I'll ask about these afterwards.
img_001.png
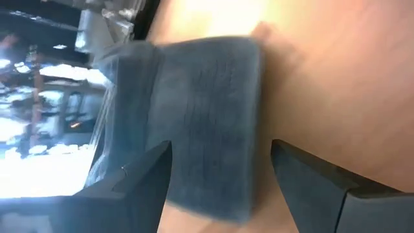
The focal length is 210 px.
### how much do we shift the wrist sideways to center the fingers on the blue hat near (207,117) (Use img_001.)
Left: 1.1 cm.

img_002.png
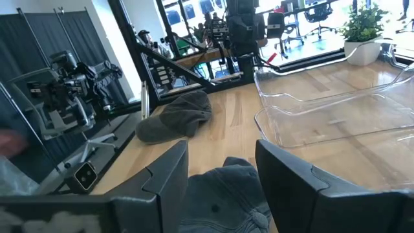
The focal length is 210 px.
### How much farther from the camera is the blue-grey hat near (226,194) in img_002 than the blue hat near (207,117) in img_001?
11.6 cm.

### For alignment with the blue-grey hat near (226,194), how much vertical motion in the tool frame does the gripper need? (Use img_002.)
Down: 12.1 cm.

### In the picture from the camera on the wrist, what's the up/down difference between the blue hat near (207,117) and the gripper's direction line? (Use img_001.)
Up: 0.8 cm.

